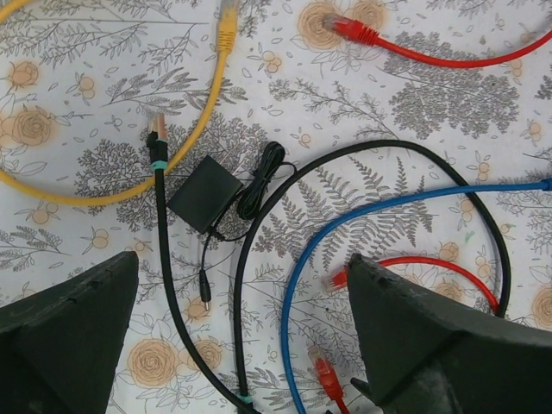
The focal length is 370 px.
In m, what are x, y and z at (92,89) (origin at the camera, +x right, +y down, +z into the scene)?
(-0.139, -0.089, 0.270)

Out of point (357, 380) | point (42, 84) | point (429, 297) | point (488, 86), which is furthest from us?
point (488, 86)

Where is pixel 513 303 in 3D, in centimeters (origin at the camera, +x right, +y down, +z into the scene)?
(21.4, 8.7, 35.1)

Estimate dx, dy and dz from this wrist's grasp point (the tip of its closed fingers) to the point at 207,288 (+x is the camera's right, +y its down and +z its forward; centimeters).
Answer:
(-3.8, 4.2, 13.3)

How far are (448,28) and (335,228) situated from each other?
0.649ft

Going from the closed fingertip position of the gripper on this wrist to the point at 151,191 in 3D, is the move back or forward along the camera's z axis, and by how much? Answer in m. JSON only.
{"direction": "forward", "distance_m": 0.133}

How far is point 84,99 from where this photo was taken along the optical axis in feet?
0.88

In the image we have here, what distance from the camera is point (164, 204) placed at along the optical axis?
0.26 m

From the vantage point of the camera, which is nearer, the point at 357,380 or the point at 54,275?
the point at 54,275

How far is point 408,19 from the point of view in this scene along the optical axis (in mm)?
322

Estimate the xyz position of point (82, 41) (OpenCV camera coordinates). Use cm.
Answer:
(-14.6, -12.5, 26.8)

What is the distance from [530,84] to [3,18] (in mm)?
436

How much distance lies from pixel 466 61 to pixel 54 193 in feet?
1.14

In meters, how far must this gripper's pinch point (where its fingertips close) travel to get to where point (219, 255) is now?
0.15

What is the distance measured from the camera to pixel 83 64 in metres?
0.27

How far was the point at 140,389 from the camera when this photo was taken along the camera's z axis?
28.3 cm

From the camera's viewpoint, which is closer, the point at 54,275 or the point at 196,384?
the point at 54,275

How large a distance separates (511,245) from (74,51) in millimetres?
401

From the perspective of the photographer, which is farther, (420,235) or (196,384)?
(420,235)

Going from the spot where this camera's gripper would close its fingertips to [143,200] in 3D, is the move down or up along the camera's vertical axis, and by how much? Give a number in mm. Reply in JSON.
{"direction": "up", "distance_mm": 25}

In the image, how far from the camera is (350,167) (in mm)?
315

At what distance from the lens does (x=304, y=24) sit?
303 millimetres

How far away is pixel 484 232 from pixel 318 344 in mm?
177

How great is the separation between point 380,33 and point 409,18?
29 millimetres

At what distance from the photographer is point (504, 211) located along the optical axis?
1.136 feet

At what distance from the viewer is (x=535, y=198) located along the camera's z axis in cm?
35.2

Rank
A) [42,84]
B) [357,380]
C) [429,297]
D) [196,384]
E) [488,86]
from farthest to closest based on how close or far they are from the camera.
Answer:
1. [488,86]
2. [357,380]
3. [196,384]
4. [42,84]
5. [429,297]
